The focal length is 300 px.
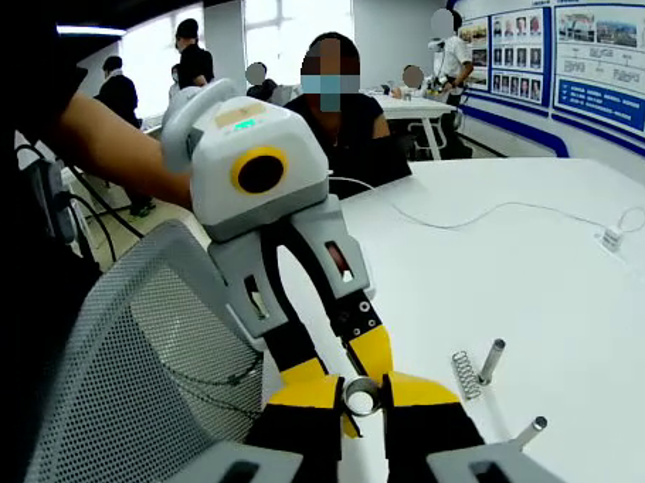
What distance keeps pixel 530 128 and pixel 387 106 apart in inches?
69.74

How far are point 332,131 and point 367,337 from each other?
2.506ft

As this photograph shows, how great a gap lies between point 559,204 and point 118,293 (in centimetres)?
77.8

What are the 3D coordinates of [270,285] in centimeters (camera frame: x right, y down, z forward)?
(-2.9, 2.4, 16.0)

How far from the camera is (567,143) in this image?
76.66 inches

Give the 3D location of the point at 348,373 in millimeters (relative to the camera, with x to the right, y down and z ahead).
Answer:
(22, 132, 278)

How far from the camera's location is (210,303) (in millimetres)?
318

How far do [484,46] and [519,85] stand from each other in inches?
35.19

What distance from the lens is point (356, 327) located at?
149mm

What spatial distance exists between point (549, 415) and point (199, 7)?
531.0cm

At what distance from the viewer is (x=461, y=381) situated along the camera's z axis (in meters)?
0.241

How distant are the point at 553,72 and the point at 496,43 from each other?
107.3cm

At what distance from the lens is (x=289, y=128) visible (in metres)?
0.131

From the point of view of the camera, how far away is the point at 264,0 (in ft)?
11.017

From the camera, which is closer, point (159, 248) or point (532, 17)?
point (159, 248)

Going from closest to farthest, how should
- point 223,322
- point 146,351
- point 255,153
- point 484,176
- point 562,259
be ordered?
1. point 255,153
2. point 146,351
3. point 223,322
4. point 562,259
5. point 484,176

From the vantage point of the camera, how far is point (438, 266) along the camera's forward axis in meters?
0.402

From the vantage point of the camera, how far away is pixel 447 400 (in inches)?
3.03

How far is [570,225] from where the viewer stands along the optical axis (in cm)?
43.9

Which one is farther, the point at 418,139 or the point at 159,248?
the point at 418,139

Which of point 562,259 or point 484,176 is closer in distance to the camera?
point 562,259

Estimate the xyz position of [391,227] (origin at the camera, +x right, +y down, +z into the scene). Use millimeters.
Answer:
(121, -25, 513)

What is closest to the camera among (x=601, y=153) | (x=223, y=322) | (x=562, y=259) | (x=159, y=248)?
(x=159, y=248)
